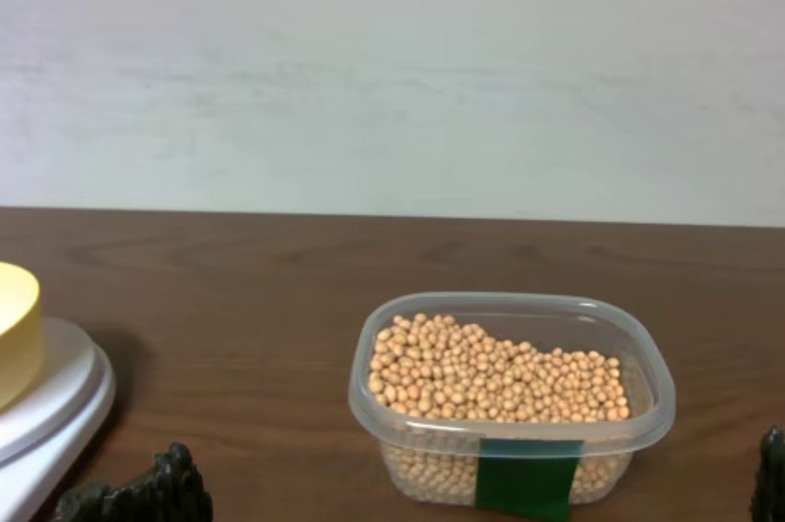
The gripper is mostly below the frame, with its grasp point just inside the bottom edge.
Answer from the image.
Horizontally, the scale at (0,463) is offset from the gripper to the left.
Distance from the claw tips to the green label is estimated at 0.186 m.
